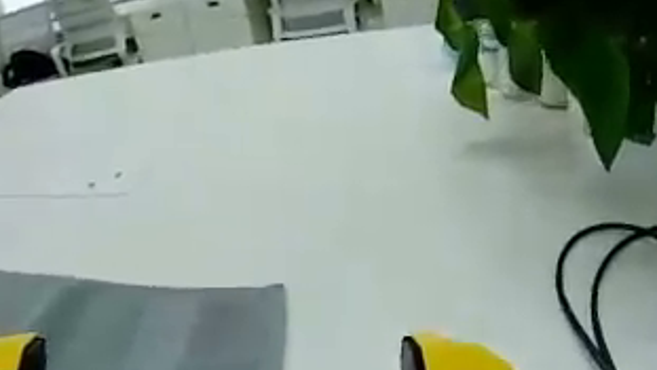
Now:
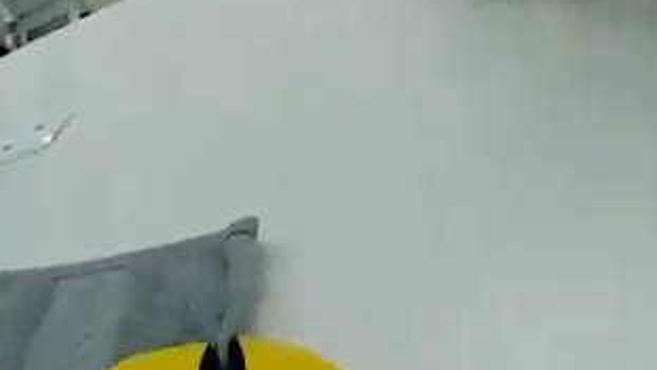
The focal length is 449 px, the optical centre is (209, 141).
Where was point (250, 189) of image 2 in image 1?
[279, 261]
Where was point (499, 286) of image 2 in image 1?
[397, 337]
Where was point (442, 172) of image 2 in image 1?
[387, 273]
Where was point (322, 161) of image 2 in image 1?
[323, 253]
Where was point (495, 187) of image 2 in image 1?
[413, 287]
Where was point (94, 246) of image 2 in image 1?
[177, 278]
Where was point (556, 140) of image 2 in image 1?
[459, 268]
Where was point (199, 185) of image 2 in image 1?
[248, 252]
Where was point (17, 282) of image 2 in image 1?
[122, 291]
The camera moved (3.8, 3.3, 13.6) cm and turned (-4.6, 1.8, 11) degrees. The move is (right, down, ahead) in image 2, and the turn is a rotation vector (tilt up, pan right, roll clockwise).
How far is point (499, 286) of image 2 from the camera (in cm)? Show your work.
In image 1: (397, 337)
Lens distortion: too large to triangulate
Estimated depth: about 10.5 cm
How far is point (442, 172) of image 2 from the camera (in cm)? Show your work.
In image 1: (387, 273)
Lens distortion: too large to triangulate
Estimated depth: about 15.3 cm
